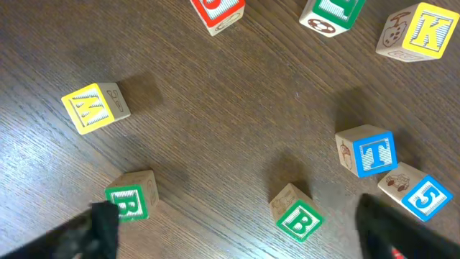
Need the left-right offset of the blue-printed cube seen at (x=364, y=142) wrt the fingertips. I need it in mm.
Right: 102 mm.
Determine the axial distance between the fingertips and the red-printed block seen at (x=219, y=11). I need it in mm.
105 mm.
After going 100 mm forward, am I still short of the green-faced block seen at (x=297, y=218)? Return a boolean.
False
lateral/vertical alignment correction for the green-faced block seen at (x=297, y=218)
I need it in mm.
Right: 55 mm, down: 74 mm.
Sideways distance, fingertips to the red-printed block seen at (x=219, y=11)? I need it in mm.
Left: 7 mm.
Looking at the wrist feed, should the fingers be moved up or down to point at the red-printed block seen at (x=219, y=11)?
Up.
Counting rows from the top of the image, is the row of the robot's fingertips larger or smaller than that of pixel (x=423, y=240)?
Smaller.
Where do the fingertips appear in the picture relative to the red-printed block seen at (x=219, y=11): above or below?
Below.
